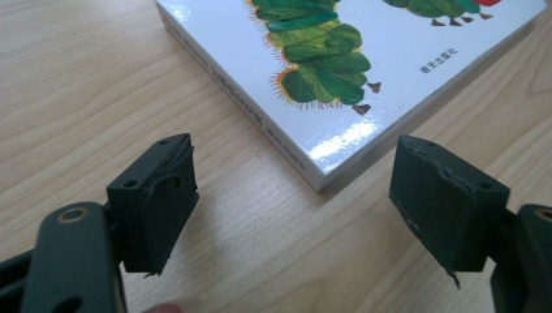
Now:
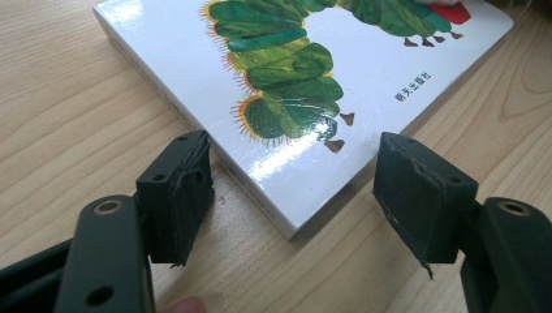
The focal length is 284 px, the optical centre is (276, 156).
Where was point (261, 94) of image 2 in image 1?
[296, 67]
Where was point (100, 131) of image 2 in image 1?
[159, 99]
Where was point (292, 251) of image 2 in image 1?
[319, 200]
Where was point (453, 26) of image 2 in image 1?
[482, 8]
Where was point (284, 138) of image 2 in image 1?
[316, 103]
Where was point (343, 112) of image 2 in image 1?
[370, 82]
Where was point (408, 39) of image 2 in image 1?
[435, 20]
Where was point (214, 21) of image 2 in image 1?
[255, 7]
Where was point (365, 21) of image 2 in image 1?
[393, 4]
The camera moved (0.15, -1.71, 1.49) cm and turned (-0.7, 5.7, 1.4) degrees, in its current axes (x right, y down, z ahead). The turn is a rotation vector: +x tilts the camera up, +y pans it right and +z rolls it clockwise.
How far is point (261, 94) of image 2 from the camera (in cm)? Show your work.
In image 1: (296, 67)
Lens distortion: small
Corrected for the turn = (296, 67) rotated by (0.7, -5.7, -1.4) degrees = (266, 63)
Shift in y = 63 - 94 = -31 px
Pixels from centre = 63 - 156 = -93 px
Depth = (focal length · move down - pixels from centre · move ahead) / shift = (284 · (-1.71) - (-93) · 1.49) / (-31) = (-485.64 - (-138.57)) / (-31) = -347.07 / (-31) = 11.2 cm
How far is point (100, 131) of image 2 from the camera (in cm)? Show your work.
In image 1: (159, 99)
Lens distortion: small
Corrected for the turn = (159, 99) rotated by (0.7, -5.7, -1.4) degrees = (123, 96)
Shift in y = 96 - 131 = -35 px
Pixels from centre = 96 - 156 = -60 px
Depth = (focal length · move down - pixels from centre · move ahead) / shift = (284 · (-1.71) - (-60) · 1.49) / (-35) = (-485.64 - (-89.4)) / (-35) = -396.24 / (-35) = 11.3 cm
